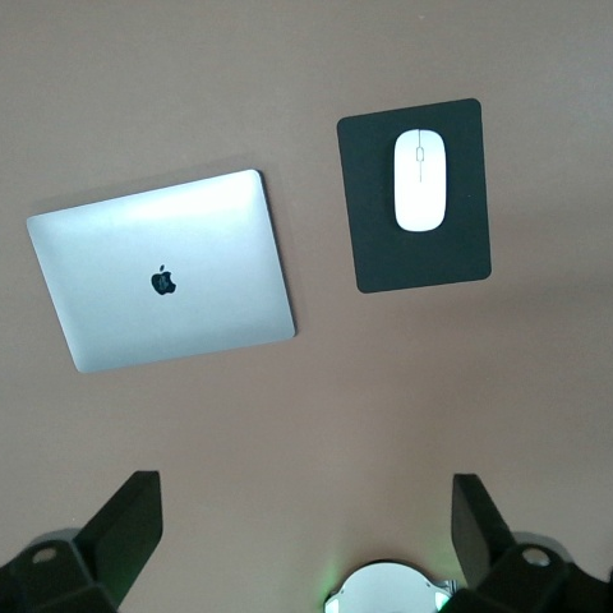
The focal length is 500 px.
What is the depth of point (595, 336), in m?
0.618
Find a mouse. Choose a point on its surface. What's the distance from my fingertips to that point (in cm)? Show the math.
Where the fingertips would meet: pixel (306, 499), depth ≈ 16.4 cm
Mouse: pixel (419, 158), depth ≈ 55.3 cm
Ahead = object depth - fingertip depth = 55.3 - 16.4 = 38.9 cm
Right of the fingertips ≈ 10.2 cm
Down from the fingertips ≈ -23.3 cm
Distance = √(ahead² + right² + down²) = √(38.9² + 10.2² + (-23.3)²) = 46.5 cm
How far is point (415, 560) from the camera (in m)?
0.721
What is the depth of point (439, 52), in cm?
54.6
